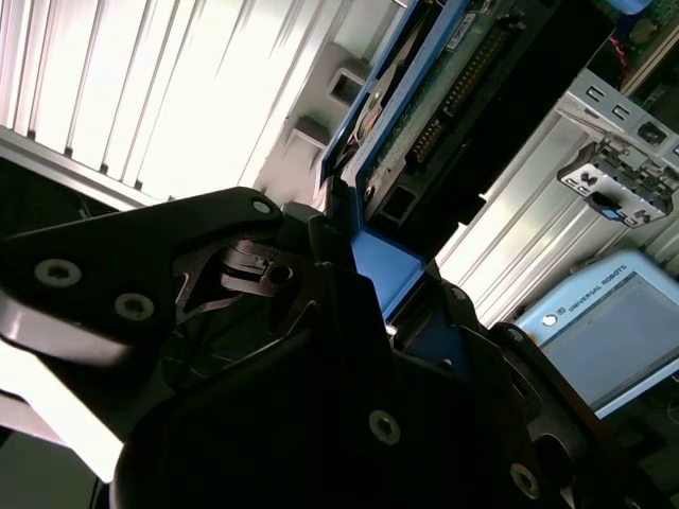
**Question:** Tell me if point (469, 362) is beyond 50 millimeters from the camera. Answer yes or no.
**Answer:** Yes.

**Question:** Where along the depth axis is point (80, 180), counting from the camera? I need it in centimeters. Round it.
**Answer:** 48

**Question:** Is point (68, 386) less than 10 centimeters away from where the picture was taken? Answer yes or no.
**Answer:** Yes.

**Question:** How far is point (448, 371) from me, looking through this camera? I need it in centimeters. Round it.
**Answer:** 9

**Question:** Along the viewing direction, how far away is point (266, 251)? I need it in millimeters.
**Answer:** 107

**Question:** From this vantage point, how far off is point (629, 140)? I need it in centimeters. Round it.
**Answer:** 27

